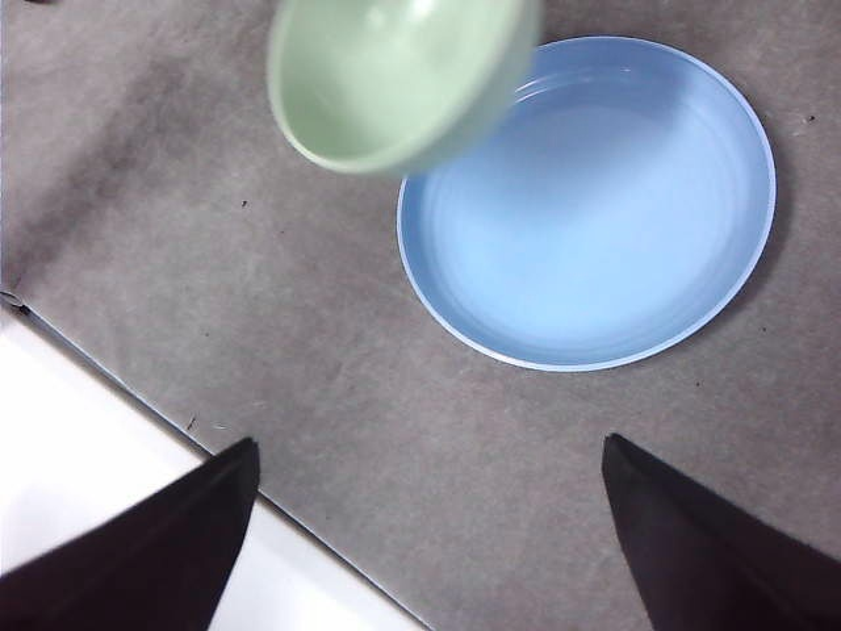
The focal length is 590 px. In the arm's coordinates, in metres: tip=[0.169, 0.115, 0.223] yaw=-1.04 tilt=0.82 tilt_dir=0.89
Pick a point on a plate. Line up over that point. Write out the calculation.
Plate: at (605, 212)
Going straight down, the gripper lands at: (572, 513)
Offset right in the image ≈ 0.034 m
Offset up in the image ≈ 0.160 m
Image right, in the arm's axes = (cos(yaw), sin(yaw)) = (cos(-1.04), sin(-1.04)) = (0.506, -0.862)
Image up, in the arm's axes = (-sin(yaw), cos(yaw)) = (0.862, 0.506)
Move = offset right × image right + offset up × image up = 0.034 × (0.506, -0.862) + 0.160 × (0.862, 0.506) = (0.155, 0.052) m
New position = tip + move = (0.169, 0.115) + (0.155, 0.052) = (0.324, 0.167) m
Length of the move = √(0.155² + 0.052²) = 0.163 m
Lined up to begin with (within 0.02 m)? 0.163 ≥ 0.02, so no
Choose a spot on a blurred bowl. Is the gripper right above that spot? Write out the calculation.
Blurred bowl: at (388, 79)
Going straight down, the gripper lands at: (572, 513)
Offset right in the image ≈ -0.076 m
Offset up in the image ≈ 0.236 m
Image right, in the arm's axes = (cos(yaw), sin(yaw)) = (cos(-1.04), sin(-1.04)) = (0.506, -0.862)
Image up, in the arm's axes = (-sin(yaw), cos(yaw)) = (0.862, 0.506)
Move = offset right × image right + offset up × image up = -0.076 × (0.506, -0.862) + 0.236 × (0.862, 0.506) = (0.165, 0.185) m
New position = tip + move = (0.169, 0.115) + (0.165, 0.185) = (0.334, 0.300) m
Length of the move = √(0.165² + 0.185²) = 0.248 m
Lined up (within 0.02 m)? 0.248 ≥ 0.02, so no
